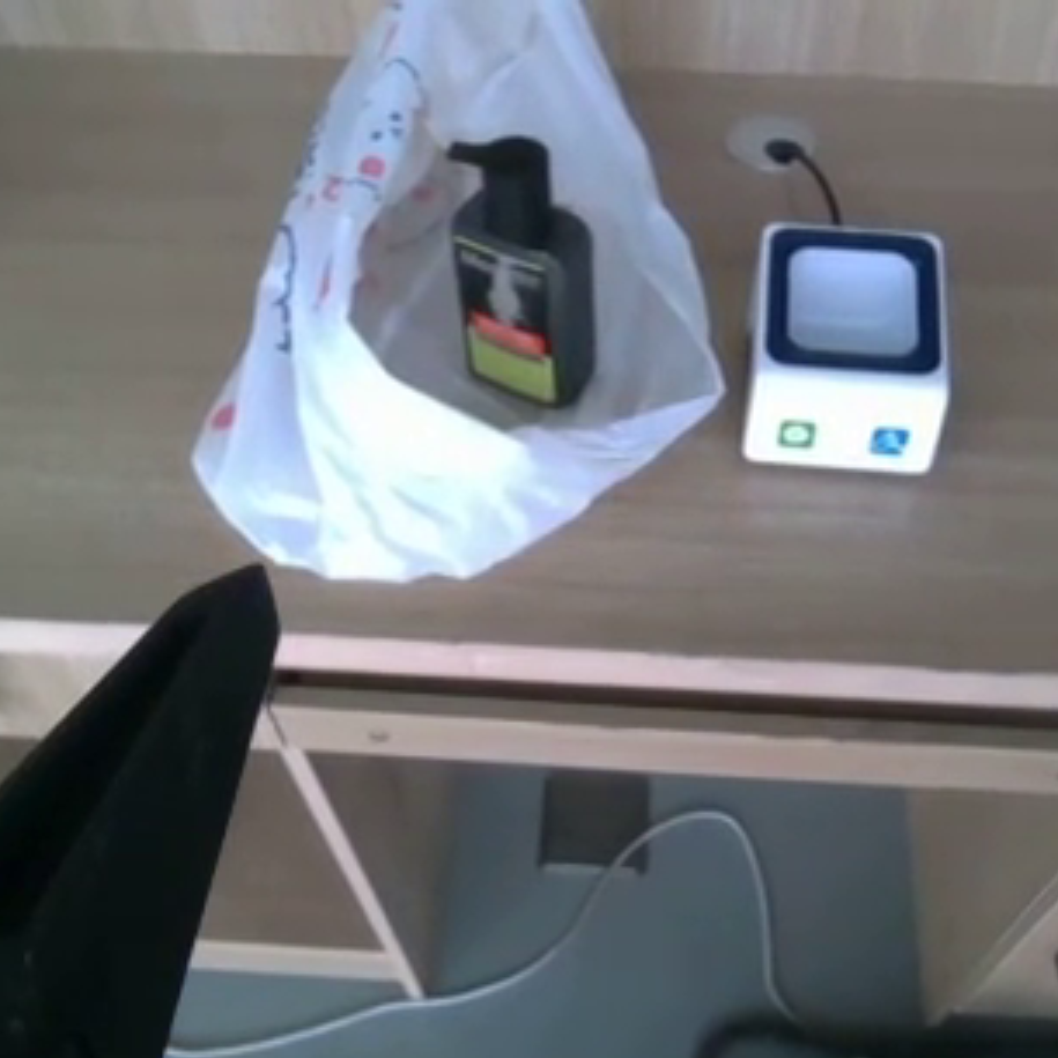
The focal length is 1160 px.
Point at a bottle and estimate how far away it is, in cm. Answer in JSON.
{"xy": [518, 237], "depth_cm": 52.5}
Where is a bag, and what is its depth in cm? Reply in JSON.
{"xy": [386, 473], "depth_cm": 47.4}
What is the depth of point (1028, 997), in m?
0.973
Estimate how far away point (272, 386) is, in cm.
53.1
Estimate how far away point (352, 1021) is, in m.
1.119
